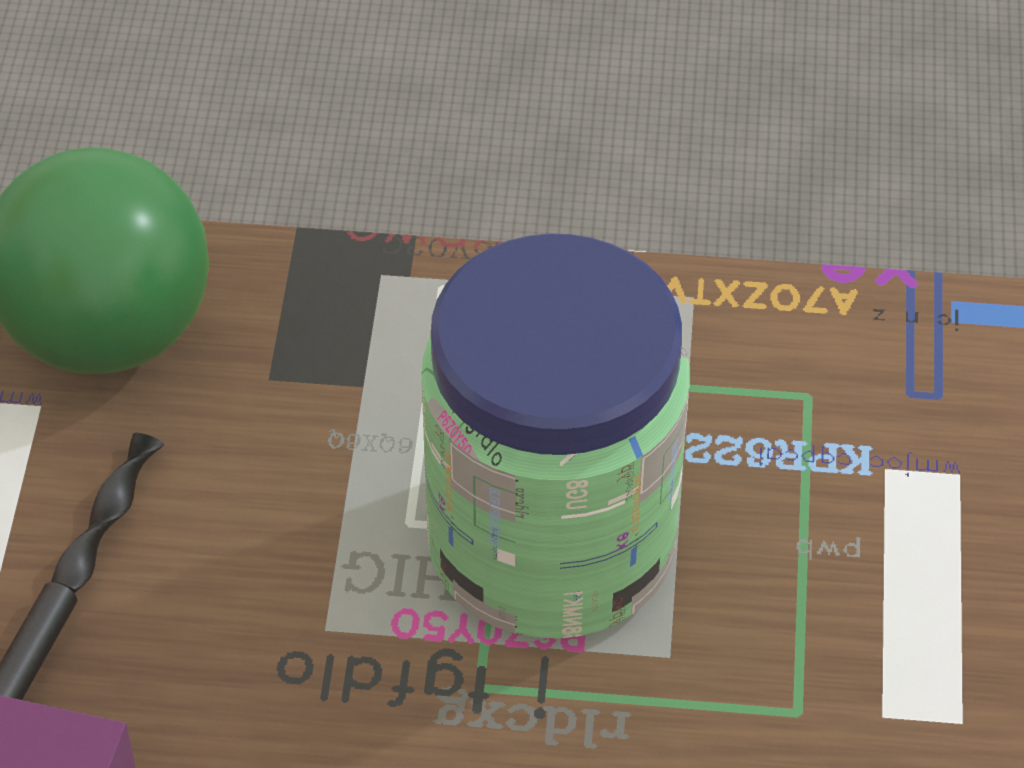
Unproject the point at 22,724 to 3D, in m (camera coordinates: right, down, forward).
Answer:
(-0.122, 0.085, 0.689)

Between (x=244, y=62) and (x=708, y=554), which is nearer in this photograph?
(x=708, y=554)

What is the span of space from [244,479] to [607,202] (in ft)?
4.408

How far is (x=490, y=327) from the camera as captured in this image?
2.335 feet

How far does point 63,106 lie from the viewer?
7.192ft

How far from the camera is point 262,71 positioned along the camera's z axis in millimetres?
2216

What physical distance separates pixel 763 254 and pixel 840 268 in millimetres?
1247

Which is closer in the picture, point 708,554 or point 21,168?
point 708,554

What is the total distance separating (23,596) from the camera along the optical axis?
78.1 cm

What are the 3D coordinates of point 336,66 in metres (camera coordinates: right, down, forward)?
(-0.141, -0.255, 2.220)

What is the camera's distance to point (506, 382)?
2.299 feet

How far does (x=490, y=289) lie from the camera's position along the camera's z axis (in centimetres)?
71.9

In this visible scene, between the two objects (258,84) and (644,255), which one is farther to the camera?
(258,84)

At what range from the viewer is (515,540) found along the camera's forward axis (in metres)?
0.731

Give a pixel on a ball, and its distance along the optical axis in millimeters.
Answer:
[98,260], 781 millimeters

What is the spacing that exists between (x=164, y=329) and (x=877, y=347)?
0.215 metres

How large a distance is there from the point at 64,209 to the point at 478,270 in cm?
13.4

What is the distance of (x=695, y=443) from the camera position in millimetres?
814
